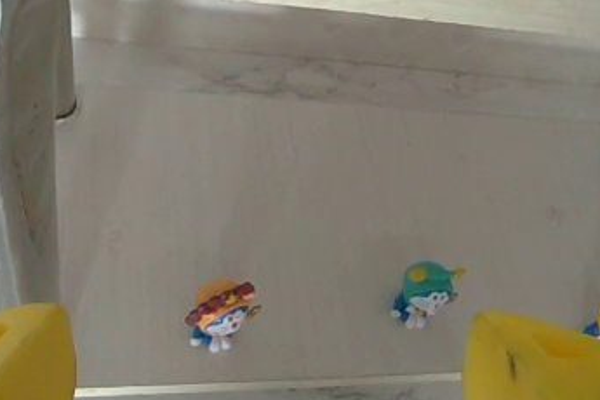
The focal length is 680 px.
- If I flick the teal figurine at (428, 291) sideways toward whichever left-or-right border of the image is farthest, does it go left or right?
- left
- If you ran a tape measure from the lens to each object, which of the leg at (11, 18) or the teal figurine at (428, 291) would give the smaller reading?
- the leg
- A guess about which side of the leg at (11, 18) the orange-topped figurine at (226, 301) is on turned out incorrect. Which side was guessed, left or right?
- left
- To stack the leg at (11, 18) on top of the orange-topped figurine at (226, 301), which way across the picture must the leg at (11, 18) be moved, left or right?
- right
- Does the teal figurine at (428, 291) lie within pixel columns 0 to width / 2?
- no
